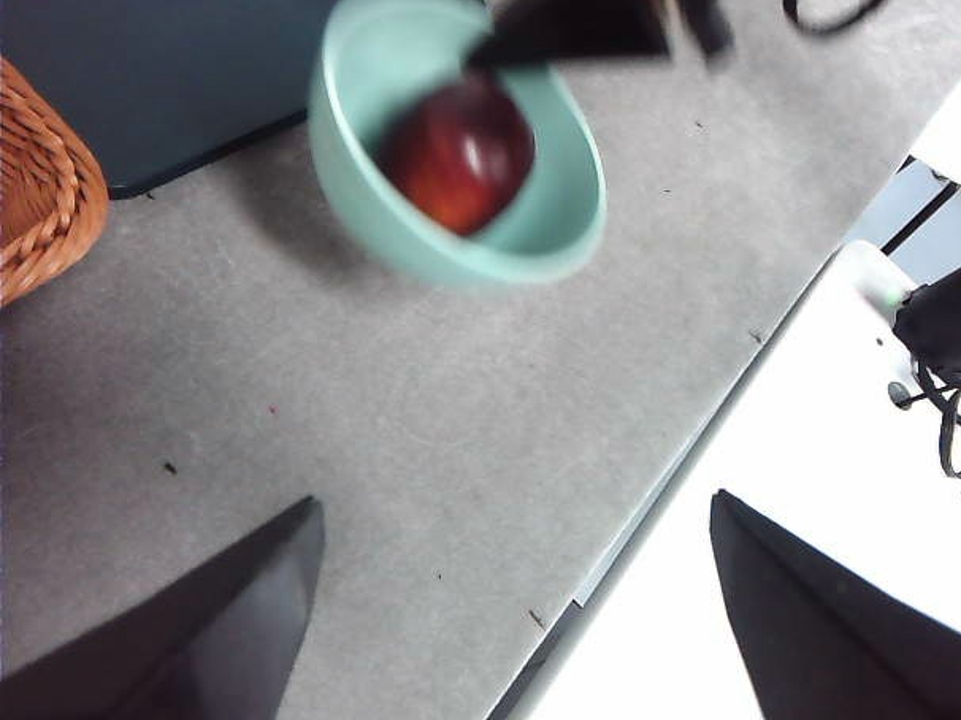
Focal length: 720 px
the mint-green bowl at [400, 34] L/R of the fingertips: left
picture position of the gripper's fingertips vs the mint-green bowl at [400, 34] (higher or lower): lower
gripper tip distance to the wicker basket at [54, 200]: 207 millimetres
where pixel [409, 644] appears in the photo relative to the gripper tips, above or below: below
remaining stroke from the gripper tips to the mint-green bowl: 219 millimetres
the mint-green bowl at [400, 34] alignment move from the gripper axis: left 50 millimetres / up 85 millimetres
